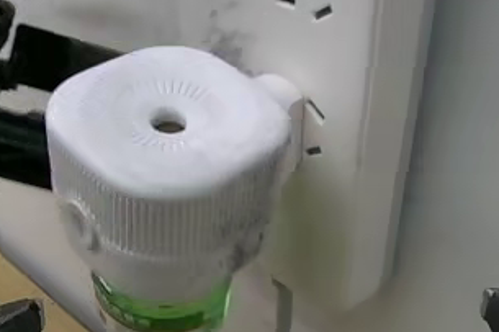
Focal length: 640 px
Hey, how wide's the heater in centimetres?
5.9
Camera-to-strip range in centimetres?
16.8
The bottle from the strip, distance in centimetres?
8.6
